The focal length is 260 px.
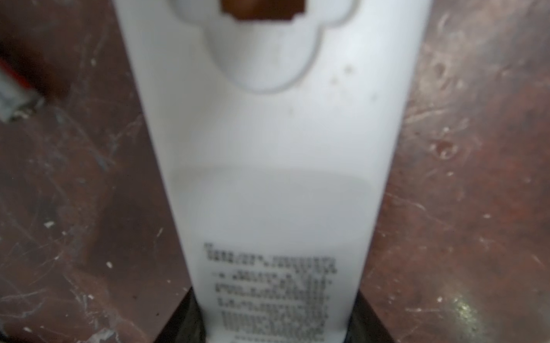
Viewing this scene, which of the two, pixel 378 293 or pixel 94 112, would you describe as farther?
pixel 378 293

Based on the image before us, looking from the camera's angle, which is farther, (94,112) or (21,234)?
(21,234)

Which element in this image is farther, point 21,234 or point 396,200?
point 21,234

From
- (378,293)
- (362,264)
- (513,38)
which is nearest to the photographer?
(513,38)

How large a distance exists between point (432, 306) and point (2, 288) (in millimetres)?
192

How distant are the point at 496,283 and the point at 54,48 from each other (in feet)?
0.467

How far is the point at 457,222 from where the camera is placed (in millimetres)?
75

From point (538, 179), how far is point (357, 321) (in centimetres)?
5.9

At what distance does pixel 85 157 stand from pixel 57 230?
41mm

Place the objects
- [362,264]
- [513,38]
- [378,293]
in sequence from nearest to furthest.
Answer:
[513,38] < [362,264] < [378,293]

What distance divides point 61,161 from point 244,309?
0.228 feet

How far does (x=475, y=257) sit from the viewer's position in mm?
82

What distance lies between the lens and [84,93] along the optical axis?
0.066 m

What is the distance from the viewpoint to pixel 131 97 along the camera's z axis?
0.214 feet

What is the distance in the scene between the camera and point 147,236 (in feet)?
0.312

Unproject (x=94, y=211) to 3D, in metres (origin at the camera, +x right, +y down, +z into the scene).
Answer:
(-0.062, 0.013, 0.091)

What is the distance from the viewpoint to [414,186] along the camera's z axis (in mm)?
70

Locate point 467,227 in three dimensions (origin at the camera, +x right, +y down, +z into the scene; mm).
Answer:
(56, 15, 76)

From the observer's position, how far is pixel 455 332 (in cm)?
10.6

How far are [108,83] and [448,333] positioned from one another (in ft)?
0.471

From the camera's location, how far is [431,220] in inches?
2.99

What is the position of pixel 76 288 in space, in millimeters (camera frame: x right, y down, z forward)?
(-90, 49, 122)

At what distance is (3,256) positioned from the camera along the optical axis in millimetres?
114
